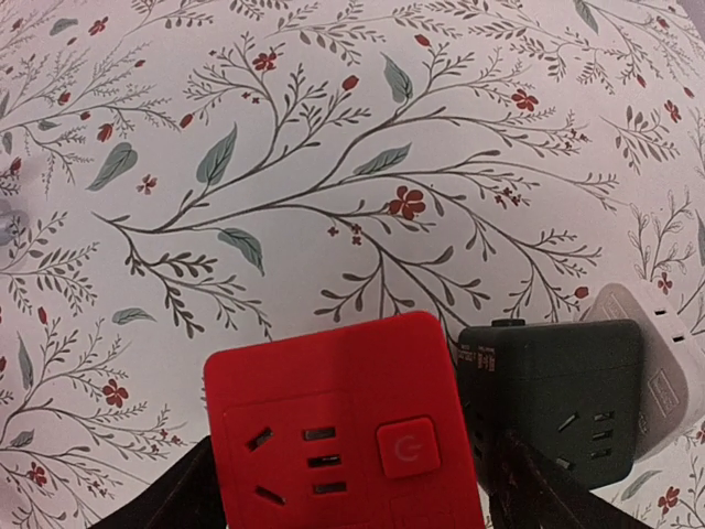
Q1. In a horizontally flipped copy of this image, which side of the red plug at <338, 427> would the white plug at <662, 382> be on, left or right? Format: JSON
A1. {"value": "left"}

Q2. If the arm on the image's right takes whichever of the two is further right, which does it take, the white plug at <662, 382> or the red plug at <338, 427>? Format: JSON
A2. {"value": "the white plug"}

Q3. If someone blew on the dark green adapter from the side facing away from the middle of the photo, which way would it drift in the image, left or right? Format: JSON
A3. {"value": "left"}

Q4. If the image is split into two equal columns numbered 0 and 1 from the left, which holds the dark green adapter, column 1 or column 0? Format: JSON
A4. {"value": "column 1"}

